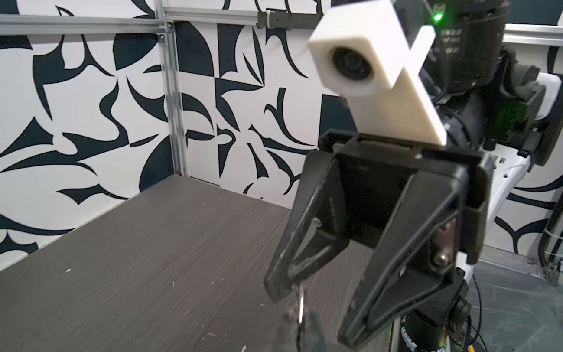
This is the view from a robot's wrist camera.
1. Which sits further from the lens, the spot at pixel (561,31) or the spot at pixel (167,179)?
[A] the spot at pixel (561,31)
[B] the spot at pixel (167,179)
B
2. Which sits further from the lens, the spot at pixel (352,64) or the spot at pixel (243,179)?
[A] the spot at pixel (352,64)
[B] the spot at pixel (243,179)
B
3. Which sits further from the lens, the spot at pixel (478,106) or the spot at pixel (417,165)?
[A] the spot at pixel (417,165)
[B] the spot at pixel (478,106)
B
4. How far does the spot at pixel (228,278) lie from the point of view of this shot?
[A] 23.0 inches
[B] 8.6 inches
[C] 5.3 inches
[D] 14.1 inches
A
